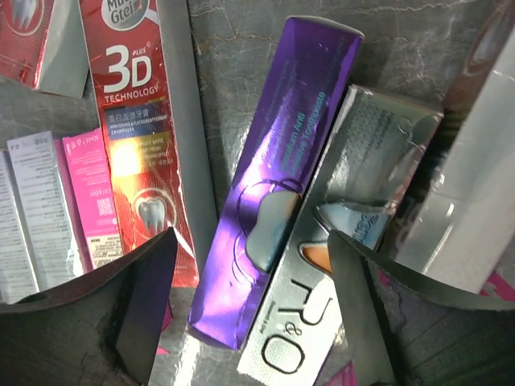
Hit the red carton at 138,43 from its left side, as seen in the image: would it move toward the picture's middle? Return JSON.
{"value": "yes"}
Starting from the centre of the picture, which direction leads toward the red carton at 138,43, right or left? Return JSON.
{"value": "left"}
